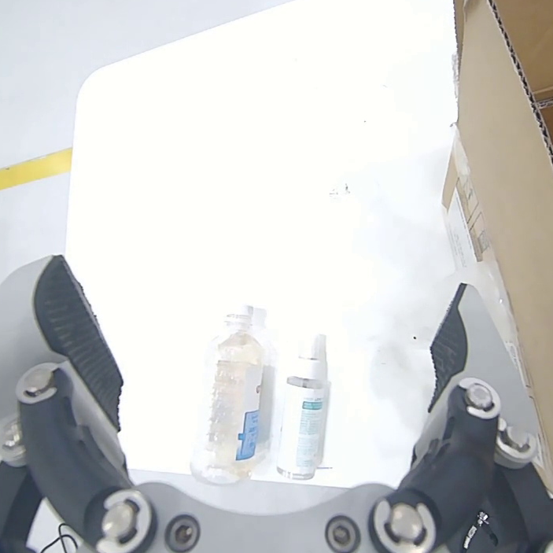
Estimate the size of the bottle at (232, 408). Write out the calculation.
Actual span ≈ 17.8 cm
Endpoints: (219, 484), (251, 307)
Span in the image = sqrt((251 - 219)^2 + (484 - 307)^2) = 180 px
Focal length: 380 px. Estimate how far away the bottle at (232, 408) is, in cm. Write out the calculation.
Distance = focal length * actual span / span in the image = 380 * 17.8 / 180 = 37.6 cm
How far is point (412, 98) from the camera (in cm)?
38.5
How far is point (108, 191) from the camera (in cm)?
51.8
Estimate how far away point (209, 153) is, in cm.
46.6
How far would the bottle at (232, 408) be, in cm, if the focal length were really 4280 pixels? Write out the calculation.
Distance = focal length * actual span / span in the image = 4280 * 17.8 / 180 = 423.2 cm
